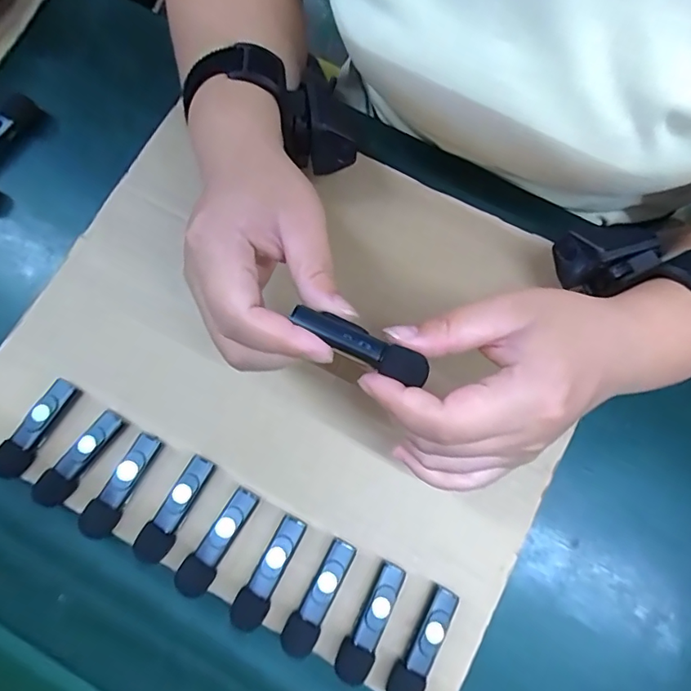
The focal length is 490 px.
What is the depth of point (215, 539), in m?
0.276
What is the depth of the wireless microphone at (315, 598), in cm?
27.7
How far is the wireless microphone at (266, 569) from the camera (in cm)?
28.1
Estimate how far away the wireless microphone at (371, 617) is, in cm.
27.5
